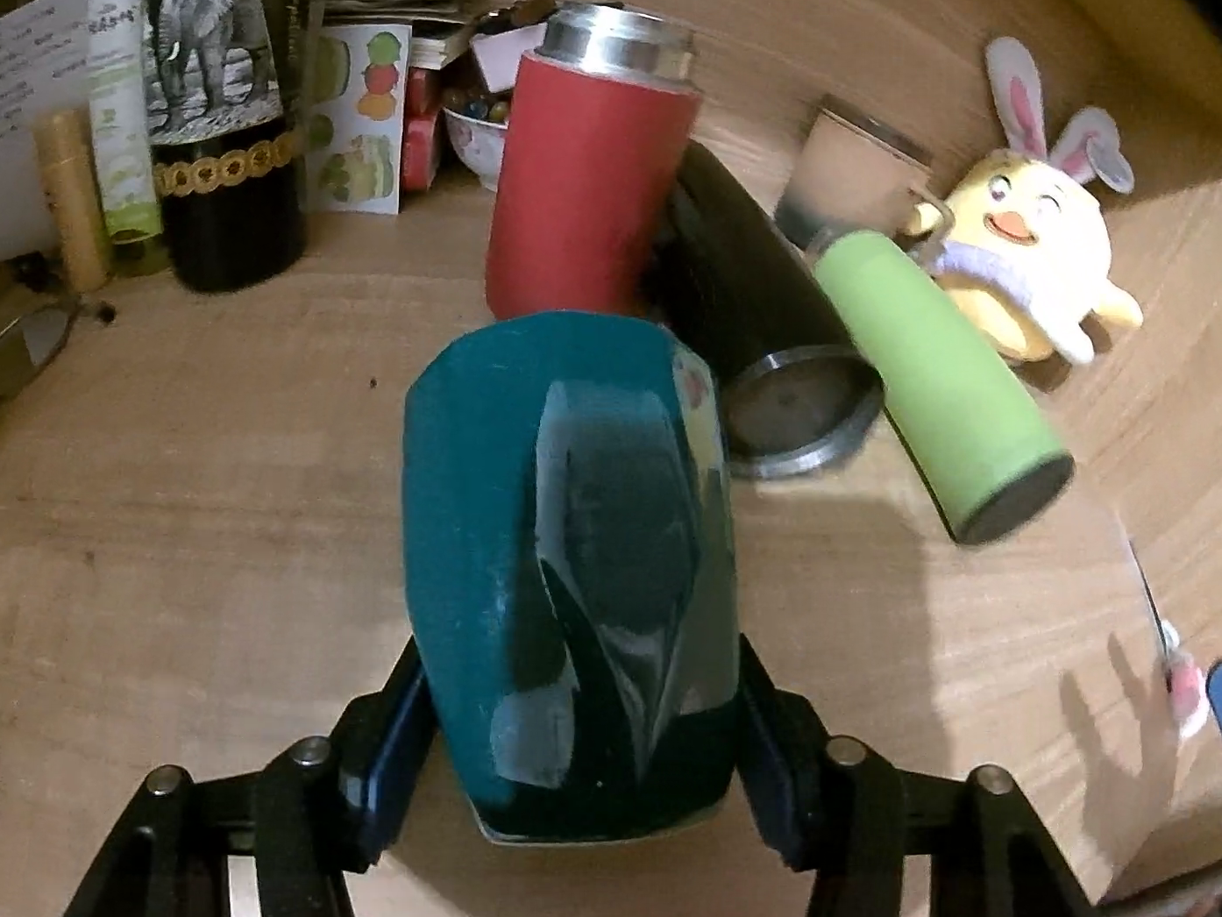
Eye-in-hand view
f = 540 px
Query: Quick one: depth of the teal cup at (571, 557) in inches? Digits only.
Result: 3.1
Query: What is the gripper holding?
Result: A glossy teal cup-like object
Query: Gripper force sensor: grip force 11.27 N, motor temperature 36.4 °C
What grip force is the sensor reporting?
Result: The sensor reports a grip force of 11.27 N.
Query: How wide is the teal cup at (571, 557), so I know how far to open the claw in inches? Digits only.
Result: 2.3
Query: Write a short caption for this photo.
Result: A robot gripper works over a wooden desk with colourful tumblers and a plush toy.
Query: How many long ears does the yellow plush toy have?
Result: Two
